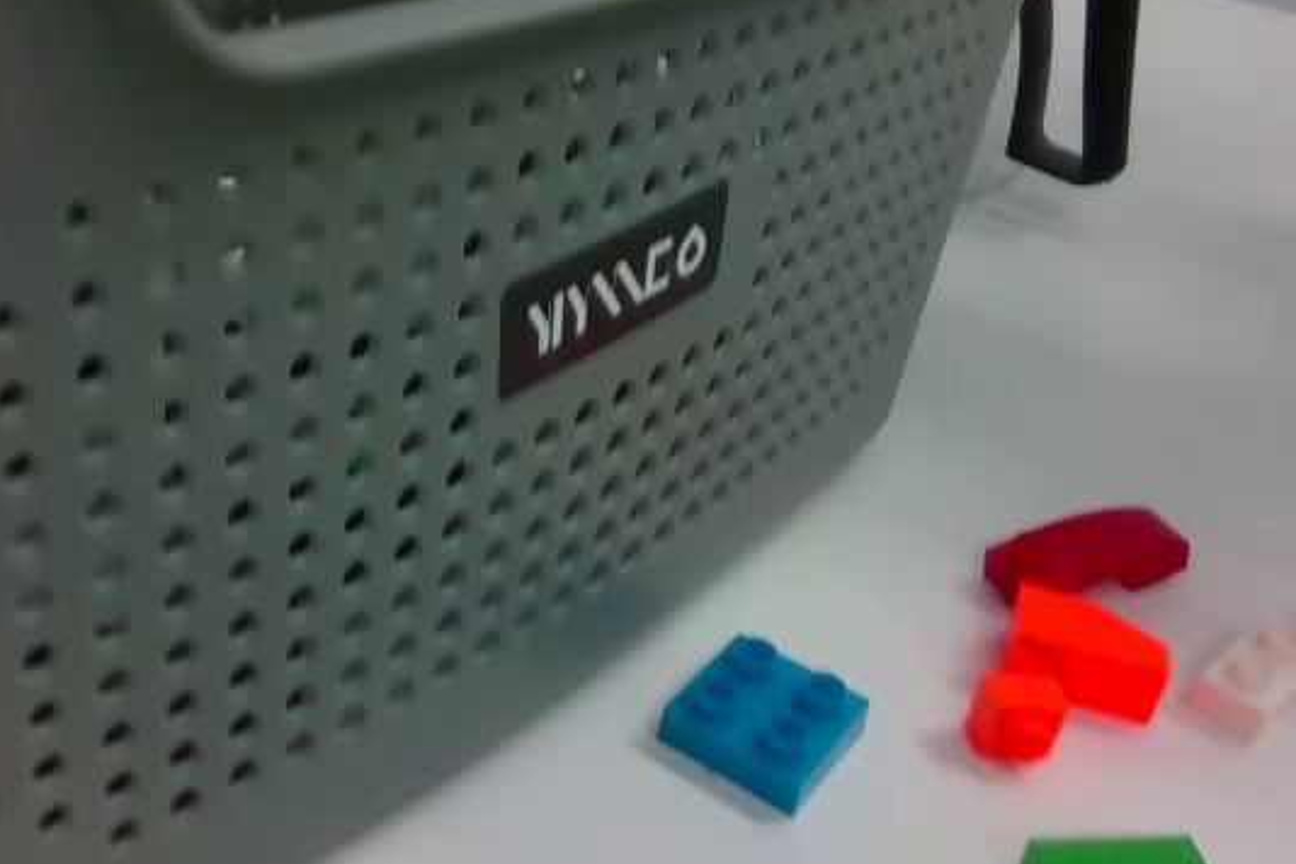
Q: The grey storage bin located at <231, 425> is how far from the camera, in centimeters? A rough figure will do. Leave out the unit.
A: 20
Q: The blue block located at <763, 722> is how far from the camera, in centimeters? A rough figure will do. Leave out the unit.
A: 30
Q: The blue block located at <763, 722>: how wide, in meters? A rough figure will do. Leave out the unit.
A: 0.03
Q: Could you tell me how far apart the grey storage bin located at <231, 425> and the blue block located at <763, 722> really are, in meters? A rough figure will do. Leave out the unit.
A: 0.15
